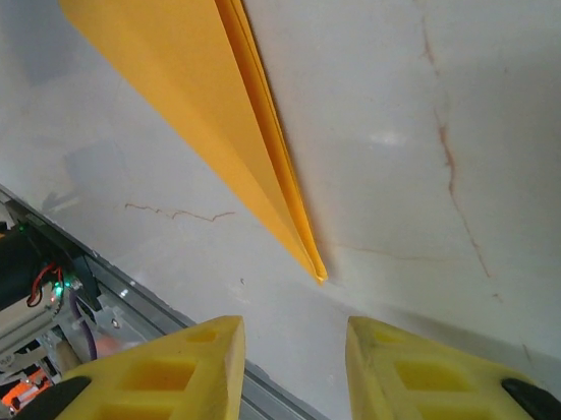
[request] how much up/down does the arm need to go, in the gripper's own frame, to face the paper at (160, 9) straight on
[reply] 6.8 centimetres up.
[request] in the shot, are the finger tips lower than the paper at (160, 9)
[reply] Yes.
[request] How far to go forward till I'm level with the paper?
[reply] It's 5.1 centimetres.
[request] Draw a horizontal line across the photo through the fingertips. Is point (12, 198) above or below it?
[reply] In the photo, point (12, 198) is above the fingertips.
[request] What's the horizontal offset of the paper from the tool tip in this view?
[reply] 3.8 centimetres to the left, more or less.
